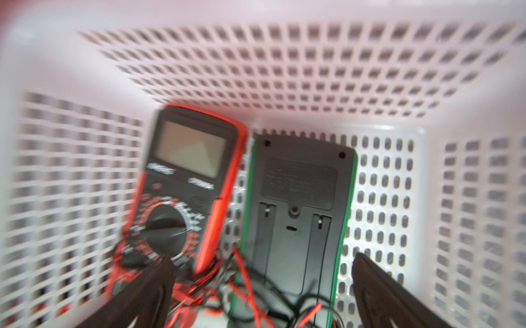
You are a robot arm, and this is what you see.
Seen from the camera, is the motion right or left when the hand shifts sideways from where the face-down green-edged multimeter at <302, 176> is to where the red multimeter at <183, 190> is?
left

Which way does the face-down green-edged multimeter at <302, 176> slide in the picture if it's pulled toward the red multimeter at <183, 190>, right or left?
left

